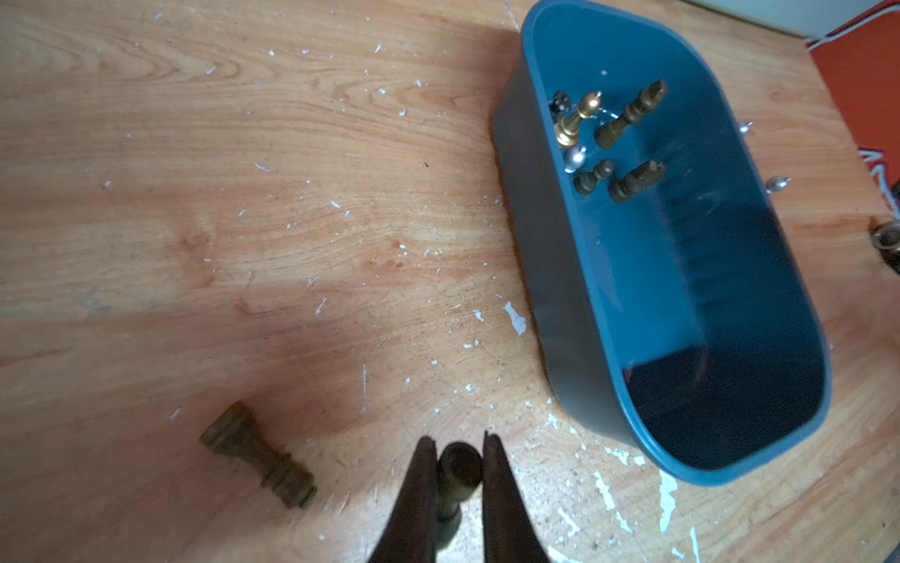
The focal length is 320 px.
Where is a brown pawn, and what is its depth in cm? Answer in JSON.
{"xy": [232, 438], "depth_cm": 12.1}
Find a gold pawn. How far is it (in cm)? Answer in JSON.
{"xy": [567, 125], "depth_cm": 22.6}
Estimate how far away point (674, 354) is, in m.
0.224
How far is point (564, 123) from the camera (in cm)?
22.7
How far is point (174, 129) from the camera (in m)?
0.156
